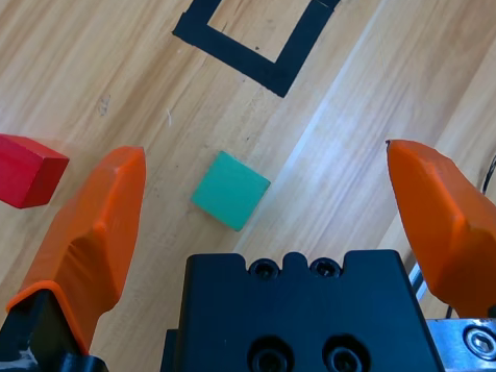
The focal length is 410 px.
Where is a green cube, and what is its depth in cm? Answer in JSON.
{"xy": [231, 189], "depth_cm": 27.4}
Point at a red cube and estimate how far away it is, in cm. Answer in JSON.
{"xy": [19, 171], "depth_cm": 27.9}
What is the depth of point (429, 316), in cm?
28.8
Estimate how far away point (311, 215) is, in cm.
31.0
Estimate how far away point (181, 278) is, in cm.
30.9
